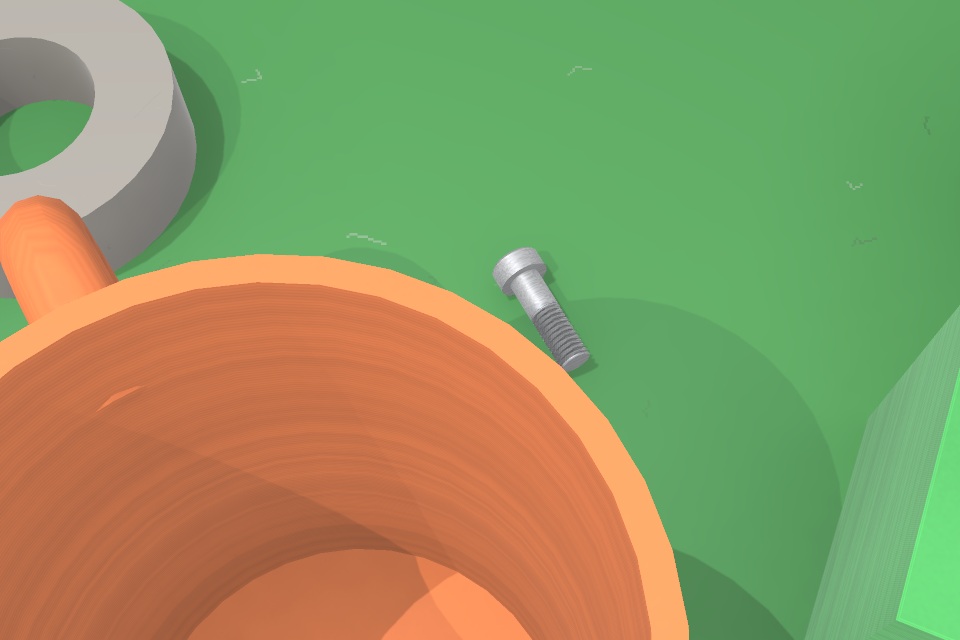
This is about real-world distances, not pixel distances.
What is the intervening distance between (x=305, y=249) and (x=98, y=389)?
0.346 feet

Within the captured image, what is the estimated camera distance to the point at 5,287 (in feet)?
0.677

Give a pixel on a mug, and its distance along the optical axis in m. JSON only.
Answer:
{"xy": [301, 460], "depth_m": 0.146}

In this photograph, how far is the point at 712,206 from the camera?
219mm

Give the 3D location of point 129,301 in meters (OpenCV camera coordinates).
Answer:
(-0.032, -0.002, 0.103)

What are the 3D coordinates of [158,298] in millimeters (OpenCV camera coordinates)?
(-30, -2, 103)

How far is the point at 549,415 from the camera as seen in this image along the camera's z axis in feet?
0.330

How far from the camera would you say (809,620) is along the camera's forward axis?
0.183 meters

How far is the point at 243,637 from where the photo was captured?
0.178 metres

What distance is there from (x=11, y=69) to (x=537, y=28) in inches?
4.21

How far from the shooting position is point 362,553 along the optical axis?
0.184 meters

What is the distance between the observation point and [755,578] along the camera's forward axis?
18.6 cm

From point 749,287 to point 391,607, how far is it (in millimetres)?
89

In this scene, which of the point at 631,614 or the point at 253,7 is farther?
the point at 253,7

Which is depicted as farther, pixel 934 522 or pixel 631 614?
pixel 934 522

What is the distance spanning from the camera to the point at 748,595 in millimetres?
184

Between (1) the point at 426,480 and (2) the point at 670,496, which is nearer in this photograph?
(1) the point at 426,480

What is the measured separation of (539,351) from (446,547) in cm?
7.9
